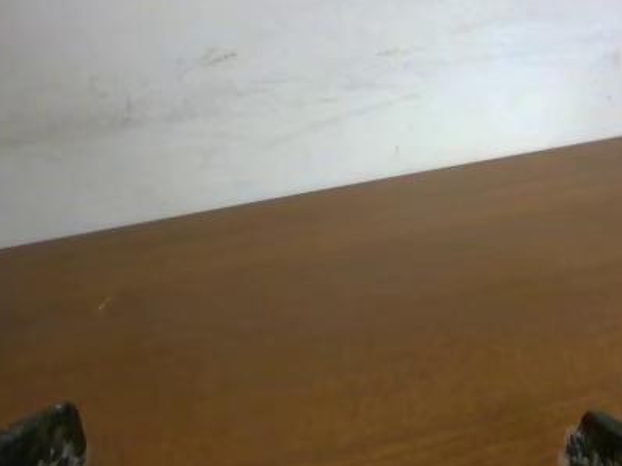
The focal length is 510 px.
The depth at the surface at (x=112, y=303) is 18.9 inches.
Seen from the camera, the surface at (x=62, y=35) lies at a depth of 21.4 inches.
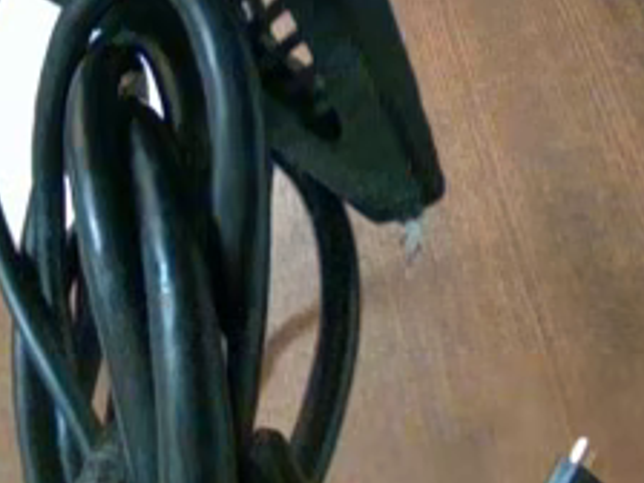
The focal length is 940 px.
The depth at the surface at (x=357, y=142) is 5.0 inches.
Seen from the camera, the surface at (x=490, y=389) lies at a depth of 13.0 inches.
